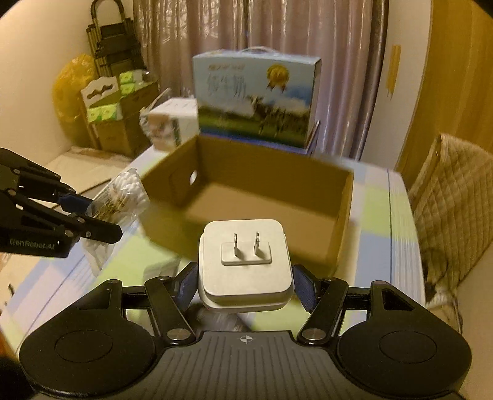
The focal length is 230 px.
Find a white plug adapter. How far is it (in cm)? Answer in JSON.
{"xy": [245, 274], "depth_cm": 11.5}
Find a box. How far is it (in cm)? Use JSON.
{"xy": [264, 96], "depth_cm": 45.5}
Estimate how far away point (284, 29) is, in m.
1.087
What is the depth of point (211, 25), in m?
1.184
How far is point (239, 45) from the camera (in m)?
1.231
